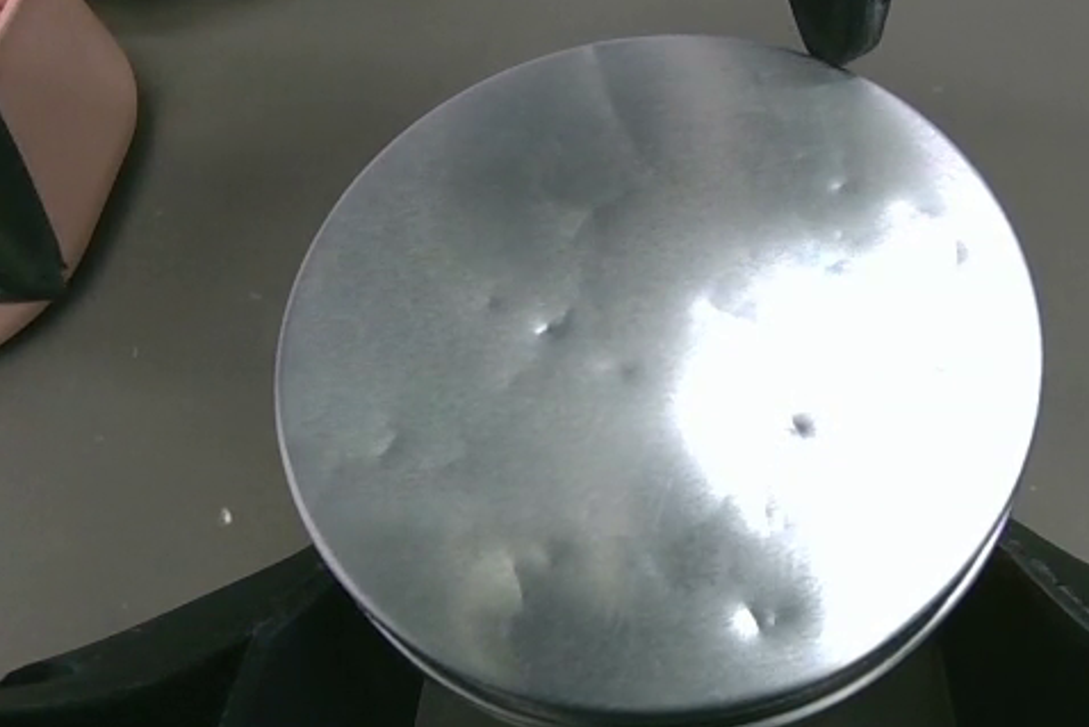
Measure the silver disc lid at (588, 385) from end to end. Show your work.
Real span ≈ 7.9 cm
Endpoints: (279, 412), (1040, 348)
Span in pixels = √((1040 − 279)² + (412 − 348)²) = 764 px
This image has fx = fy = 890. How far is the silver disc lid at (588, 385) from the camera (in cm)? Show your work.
Depth = focal length × real span / span in pixels = 890 × 7.9 / 764 = 9.2 cm
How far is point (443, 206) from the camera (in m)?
0.101
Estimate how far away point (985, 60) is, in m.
0.193
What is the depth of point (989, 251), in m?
0.094
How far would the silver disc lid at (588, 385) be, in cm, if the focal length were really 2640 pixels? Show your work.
Depth = focal length × real span / span in pixels = 2640 × 7.9 / 764 = 27.3 cm
